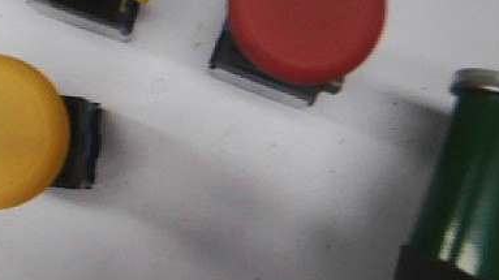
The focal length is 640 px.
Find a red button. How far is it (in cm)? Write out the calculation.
Pixel: (306, 3)
Endpoints: (228, 5), (384, 5)
Apparent size = 384 - 228 = 156 px
Real size ~ 3.8 cm
Depth = focal length * real size / apparent size = 640 * 3.8 / 156 = 15.6 cm
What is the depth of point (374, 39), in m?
0.156
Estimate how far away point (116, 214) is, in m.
0.230
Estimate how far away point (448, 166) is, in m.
0.164
